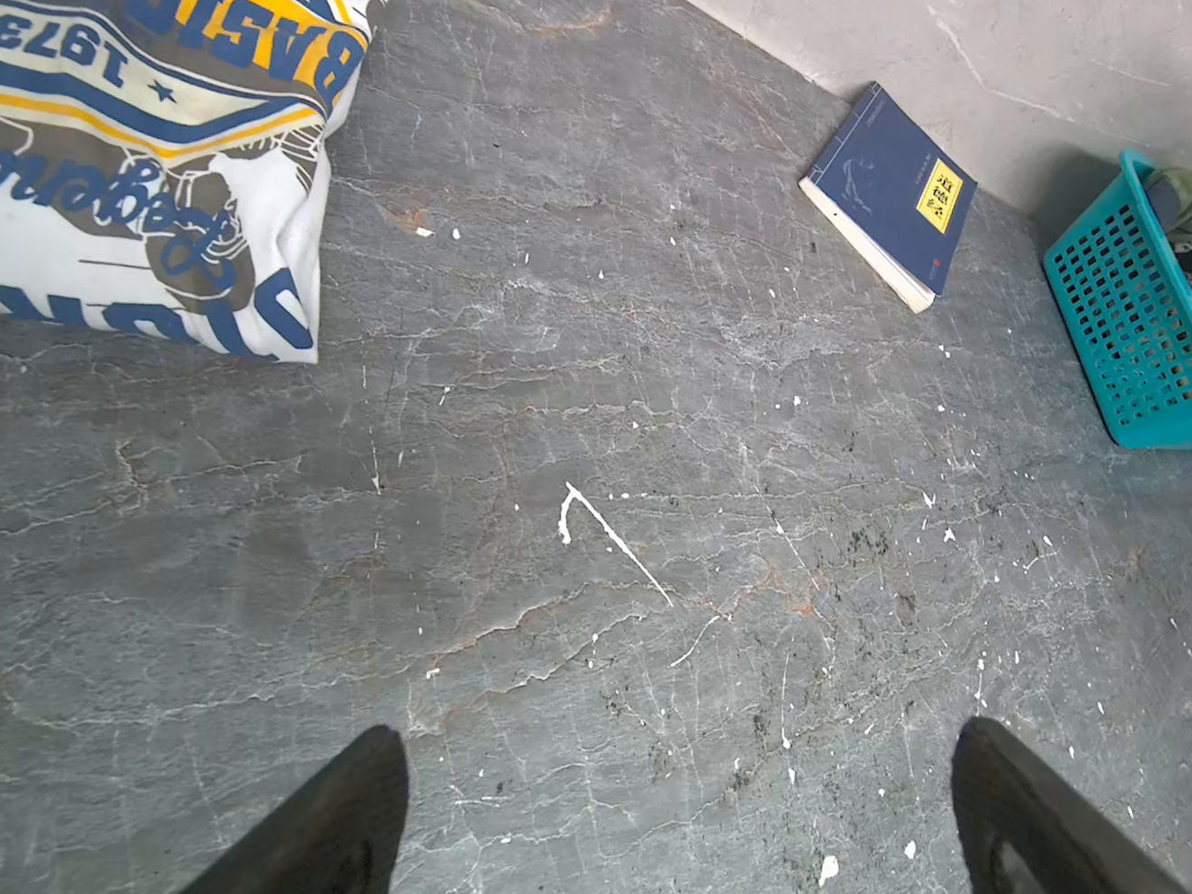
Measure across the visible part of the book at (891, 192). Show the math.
Actual size ≈ 12.7 cm
Opposite edges: (835, 135), (952, 254)
Apparent size = √((952 − 835)² + (254 − 135)²) = 167 px
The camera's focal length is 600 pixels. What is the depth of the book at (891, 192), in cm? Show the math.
Depth = focal length × actual size / apparent size = 600 × 12.7 / 167 = 45.6 cm
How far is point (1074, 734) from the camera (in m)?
0.382
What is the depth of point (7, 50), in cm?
17.7
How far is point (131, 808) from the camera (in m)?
0.168
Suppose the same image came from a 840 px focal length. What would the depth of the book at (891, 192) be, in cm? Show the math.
Depth = focal length × actual size / apparent size = 840 × 12.7 / 167 = 63.9 cm
